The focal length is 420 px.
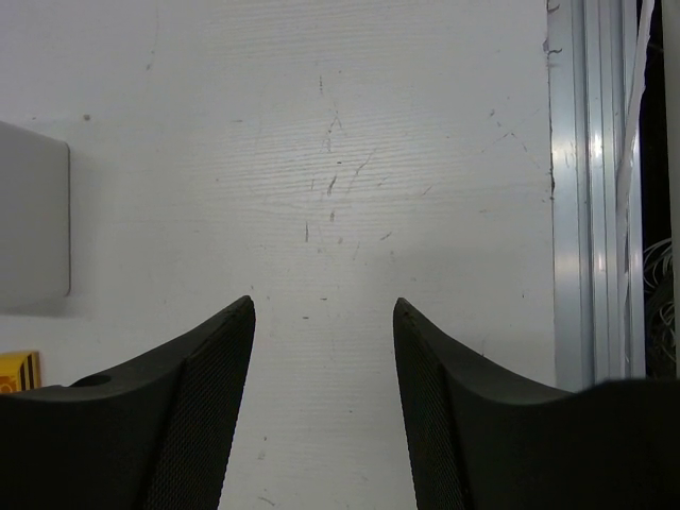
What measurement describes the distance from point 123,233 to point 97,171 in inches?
2.42

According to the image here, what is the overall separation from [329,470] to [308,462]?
0.061 feet

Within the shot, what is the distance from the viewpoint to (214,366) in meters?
0.102

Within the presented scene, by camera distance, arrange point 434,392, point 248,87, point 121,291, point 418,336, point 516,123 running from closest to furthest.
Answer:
point 434,392
point 418,336
point 516,123
point 248,87
point 121,291

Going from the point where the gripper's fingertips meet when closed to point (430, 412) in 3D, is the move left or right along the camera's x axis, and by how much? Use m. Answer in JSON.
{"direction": "right", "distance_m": 0.025}

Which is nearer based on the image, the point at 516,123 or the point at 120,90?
the point at 516,123

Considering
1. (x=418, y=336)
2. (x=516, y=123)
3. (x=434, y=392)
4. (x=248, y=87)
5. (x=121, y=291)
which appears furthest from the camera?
(x=121, y=291)

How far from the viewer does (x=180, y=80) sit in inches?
13.93

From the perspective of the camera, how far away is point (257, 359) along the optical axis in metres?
0.349

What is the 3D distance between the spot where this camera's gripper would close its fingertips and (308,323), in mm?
195

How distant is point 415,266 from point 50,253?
313mm

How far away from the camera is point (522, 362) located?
312 mm

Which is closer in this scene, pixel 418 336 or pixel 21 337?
pixel 418 336

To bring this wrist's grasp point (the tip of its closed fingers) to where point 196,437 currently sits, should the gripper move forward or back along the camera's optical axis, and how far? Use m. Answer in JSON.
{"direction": "back", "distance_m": 0.059}

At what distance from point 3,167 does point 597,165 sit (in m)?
0.446

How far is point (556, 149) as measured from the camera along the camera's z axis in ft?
1.005

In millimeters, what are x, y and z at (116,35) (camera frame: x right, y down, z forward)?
(-198, -199, 363)

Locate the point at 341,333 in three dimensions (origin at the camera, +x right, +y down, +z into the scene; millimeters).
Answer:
(1, 58, 336)

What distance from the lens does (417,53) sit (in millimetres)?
319

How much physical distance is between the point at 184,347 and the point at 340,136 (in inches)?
10.45

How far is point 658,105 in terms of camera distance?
12.45 inches

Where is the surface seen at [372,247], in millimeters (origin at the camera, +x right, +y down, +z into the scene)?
(25, -11, 329)

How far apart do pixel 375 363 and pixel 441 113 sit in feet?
0.662

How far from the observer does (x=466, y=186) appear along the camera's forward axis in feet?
1.036

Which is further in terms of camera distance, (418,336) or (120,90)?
(120,90)

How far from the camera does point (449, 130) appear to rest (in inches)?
12.47

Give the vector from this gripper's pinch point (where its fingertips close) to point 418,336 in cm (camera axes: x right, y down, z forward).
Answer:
(2.6, 0.2, -4.4)
